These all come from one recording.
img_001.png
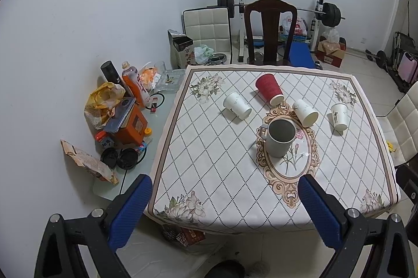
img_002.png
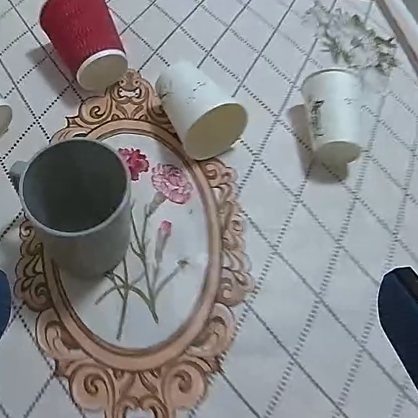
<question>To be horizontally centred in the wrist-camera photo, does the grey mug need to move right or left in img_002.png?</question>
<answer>Right</answer>
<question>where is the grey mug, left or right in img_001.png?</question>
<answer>Right</answer>
